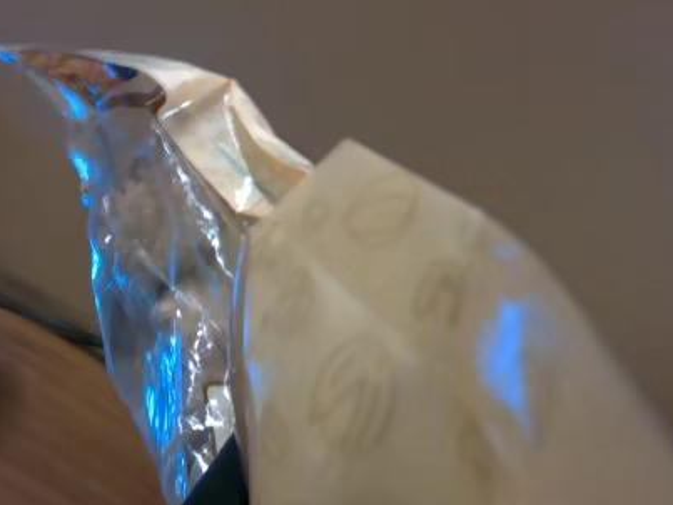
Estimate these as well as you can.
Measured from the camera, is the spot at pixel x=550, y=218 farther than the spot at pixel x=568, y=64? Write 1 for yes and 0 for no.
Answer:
1
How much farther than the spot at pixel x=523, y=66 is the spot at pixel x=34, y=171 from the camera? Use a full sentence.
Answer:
From the camera, the spot at pixel x=34, y=171 is more distant than the spot at pixel x=523, y=66 by 2.3 in.
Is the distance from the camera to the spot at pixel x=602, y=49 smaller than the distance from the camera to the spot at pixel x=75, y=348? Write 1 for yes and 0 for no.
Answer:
1
